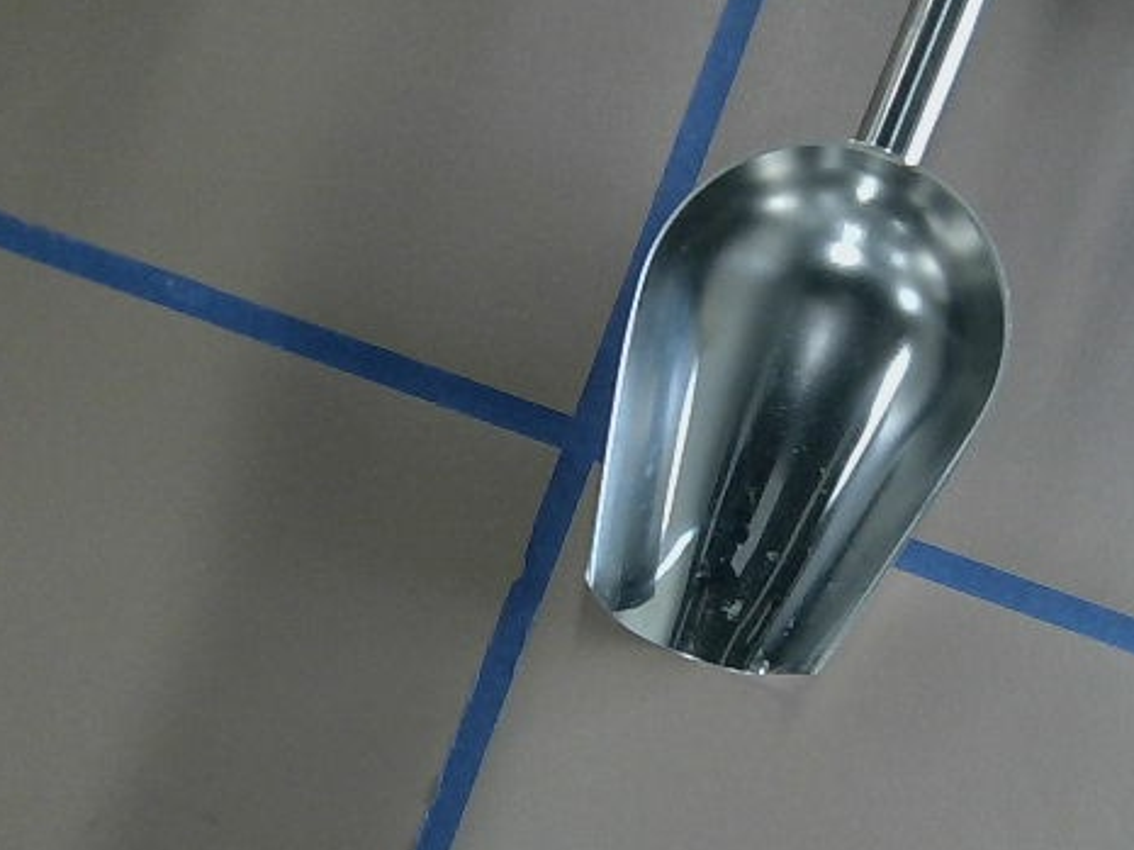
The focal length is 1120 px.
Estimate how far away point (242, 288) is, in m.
0.32
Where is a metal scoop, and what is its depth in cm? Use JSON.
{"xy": [801, 420], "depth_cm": 29.6}
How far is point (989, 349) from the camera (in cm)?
28.6
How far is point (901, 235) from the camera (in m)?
0.28
